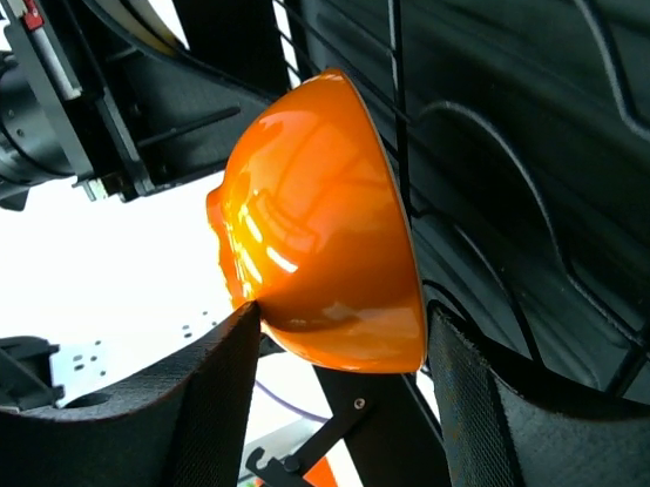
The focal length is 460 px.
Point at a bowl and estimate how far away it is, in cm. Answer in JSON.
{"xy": [318, 242], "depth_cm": 12.7}
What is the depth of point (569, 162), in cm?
12.8
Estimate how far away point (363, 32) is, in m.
0.205
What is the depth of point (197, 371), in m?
0.087
